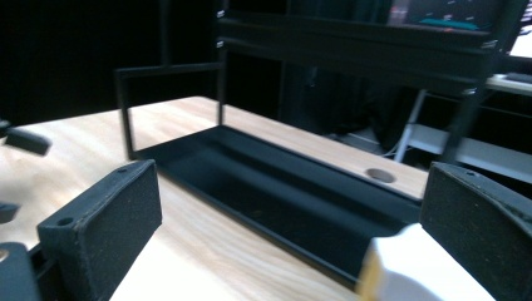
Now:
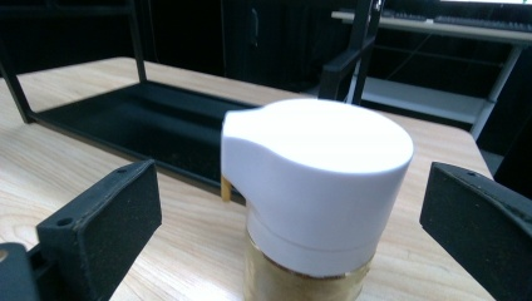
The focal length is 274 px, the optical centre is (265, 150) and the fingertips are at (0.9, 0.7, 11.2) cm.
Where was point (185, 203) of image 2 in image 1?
[270, 265]
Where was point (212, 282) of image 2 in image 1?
out of view
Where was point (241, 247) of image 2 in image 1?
out of view
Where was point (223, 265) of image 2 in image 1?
out of view
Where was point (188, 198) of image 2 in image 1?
[273, 260]
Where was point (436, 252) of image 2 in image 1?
out of view
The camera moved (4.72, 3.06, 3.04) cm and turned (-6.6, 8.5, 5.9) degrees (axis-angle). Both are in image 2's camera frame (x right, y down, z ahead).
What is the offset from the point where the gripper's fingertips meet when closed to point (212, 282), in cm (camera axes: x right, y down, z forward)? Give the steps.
Match in image 1: out of view, so can't triangulate
Depth by eye ~ 20.3 cm
Right of the camera = (x - centre x) * depth / focal length = (212 - 265) * 20.3 / 274 = -3.9 cm
Down from the camera = (y - centre y) * depth / focal length = (282 - 150) * 20.3 / 274 = 9.8 cm
From the fingertips = (right, down, depth) - fingertips = (-3.9, 9.8, 20.3) - (0.9, 0.7, 11.2) = (-4.8, 9.1, 9.1) cm
Would the fingertips close on that exact spot? no
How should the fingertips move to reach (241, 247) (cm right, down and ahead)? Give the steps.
Match in image 1: out of view, so can't triangulate
Depth by eye ~ 23.2 cm
Right of the camera = (x - centre x) * depth / focal length = (241 - 265) * 23.2 / 274 = -2.0 cm
Down from the camera = (y - centre y) * depth / focal length = (247 - 150) * 23.2 / 274 = 8.2 cm
From the fingertips = (right, down, depth) - fingertips = (-2.0, 8.2, 23.2) - (0.9, 0.7, 11.2) = (-2.9, 7.5, 12.0) cm
Would the fingertips close on that exact spot? no
